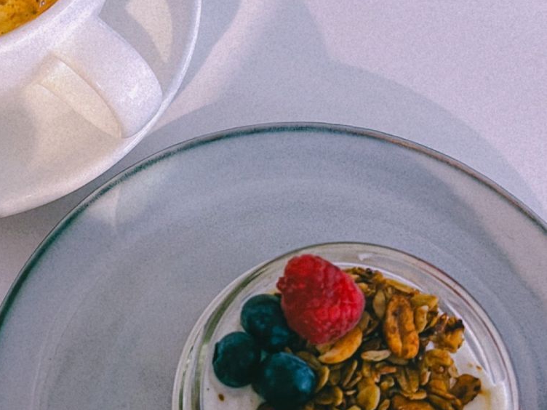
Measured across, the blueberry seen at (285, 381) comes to 1.5 cm.
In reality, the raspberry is 1.9 cm wide.
